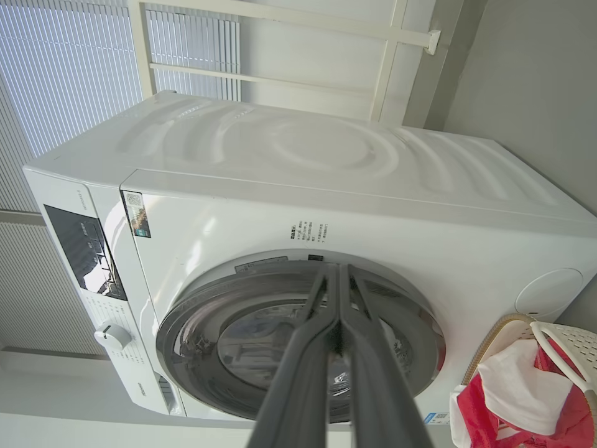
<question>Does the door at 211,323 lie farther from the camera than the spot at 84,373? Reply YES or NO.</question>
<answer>NO</answer>
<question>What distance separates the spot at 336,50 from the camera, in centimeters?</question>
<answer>107.0 centimeters</answer>
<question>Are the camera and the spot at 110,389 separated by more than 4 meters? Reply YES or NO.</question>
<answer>NO</answer>
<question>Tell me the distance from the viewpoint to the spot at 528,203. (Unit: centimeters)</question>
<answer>43.3 centimeters</answer>
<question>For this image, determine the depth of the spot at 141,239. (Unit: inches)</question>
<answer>16.7 inches</answer>
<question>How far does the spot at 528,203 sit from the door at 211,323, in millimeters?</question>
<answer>516 millimeters</answer>
